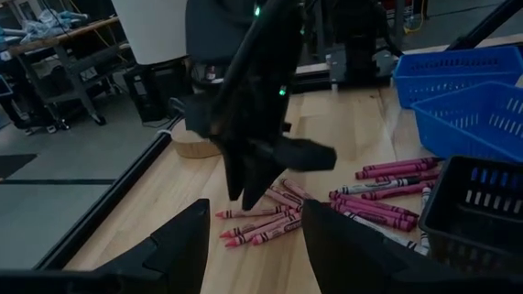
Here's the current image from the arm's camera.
- To point directly at the black basket seen at <471, 221>, which way does the arm need to shift in the wrist camera view, upward or downward?
= down
- how much to nudge the hand left or right for the black basket seen at <471, 221>
(in cm)
= 21.6 to the right
- How far does the arm still need to advance before the fingertips are even with the black basket seen at <471, 221>? (in cm) Number only.
= 14.6
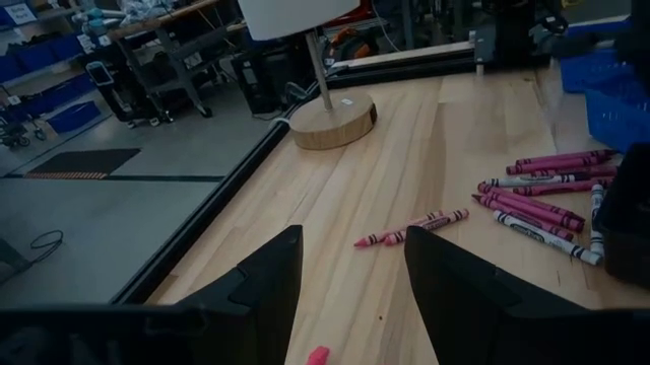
- To point directly at the thin crayon seen at <579, 252>, which way does the arm need to shift in the wrist camera view, upward or downward?
= down
- how much to nudge the hand left or right for the thin crayon seen at <579, 252>
(in cm)
= 18.1 to the right
- How far does the arm still need to advance before the fingertips are even with the thin crayon seen at <579, 252>? (in cm) Number only.
= 11.9
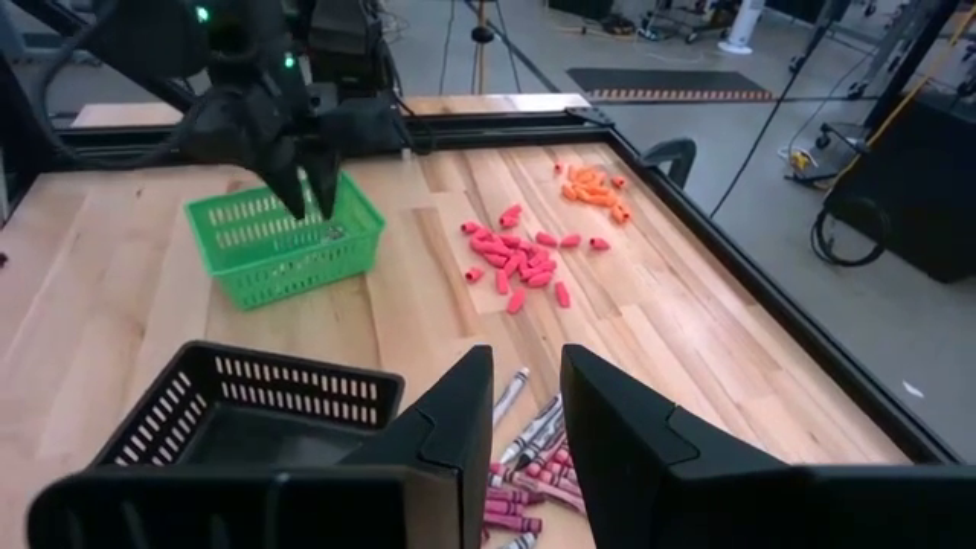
- To point directly at the black basket seen at <241, 406>, which way does the arm need to shift in the wrist camera view, upward or downward?
= down
- how much to nudge the hand left or right for the black basket seen at <241, 406>
(in cm)
= 19.0 to the left
- How far does the arm still need to advance before the fingertips are even with the grey crayon seen at <516, 447>? (in cm) Number only.
= 19.5
